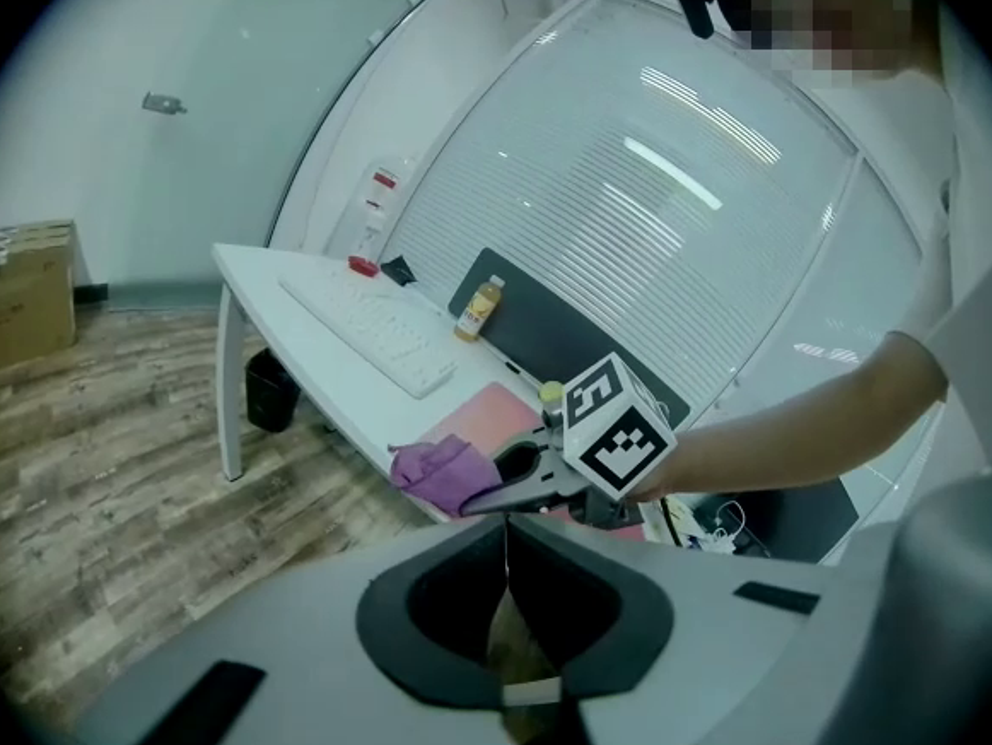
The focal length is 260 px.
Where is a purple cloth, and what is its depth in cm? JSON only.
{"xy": [448, 470], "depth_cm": 22.3}
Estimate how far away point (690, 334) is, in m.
0.65
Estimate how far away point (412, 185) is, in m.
0.75
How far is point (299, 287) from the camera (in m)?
0.38
